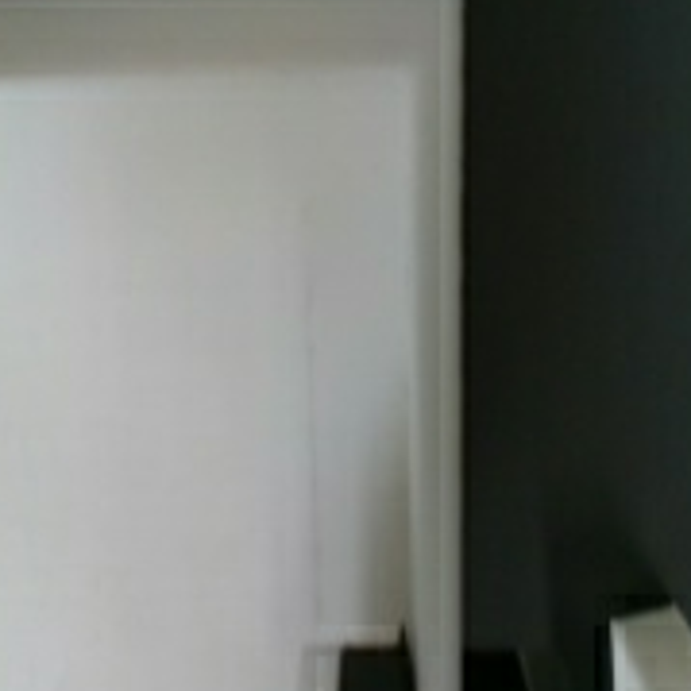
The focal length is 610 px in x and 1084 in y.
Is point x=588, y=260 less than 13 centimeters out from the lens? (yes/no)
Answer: No.
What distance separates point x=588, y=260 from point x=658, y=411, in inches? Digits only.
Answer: 1.4
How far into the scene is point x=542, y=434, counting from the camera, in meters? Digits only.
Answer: 0.181
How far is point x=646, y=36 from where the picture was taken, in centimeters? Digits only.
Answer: 16.7
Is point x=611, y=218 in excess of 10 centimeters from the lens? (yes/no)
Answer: Yes.
